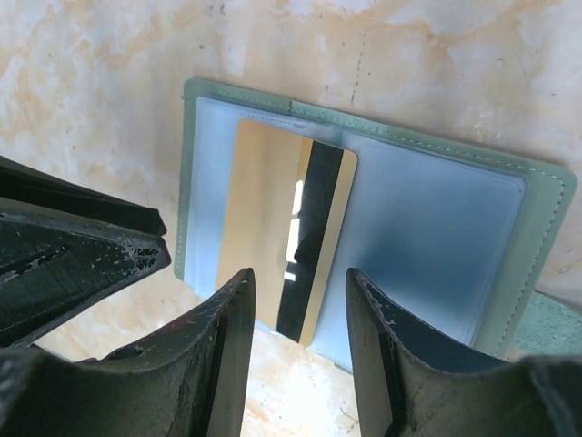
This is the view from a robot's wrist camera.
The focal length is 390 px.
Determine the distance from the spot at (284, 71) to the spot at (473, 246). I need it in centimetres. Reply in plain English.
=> About 9.8 cm.
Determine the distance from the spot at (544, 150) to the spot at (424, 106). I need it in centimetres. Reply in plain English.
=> About 4.0 cm.
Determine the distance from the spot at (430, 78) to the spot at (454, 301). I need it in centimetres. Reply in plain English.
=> About 7.9 cm.
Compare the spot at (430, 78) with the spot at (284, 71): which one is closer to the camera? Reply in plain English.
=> The spot at (430, 78), I think.
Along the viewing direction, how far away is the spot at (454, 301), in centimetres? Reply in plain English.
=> Estimated at 14.0 cm.
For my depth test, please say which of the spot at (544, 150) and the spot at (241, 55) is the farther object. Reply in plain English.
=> The spot at (241, 55) is farther.
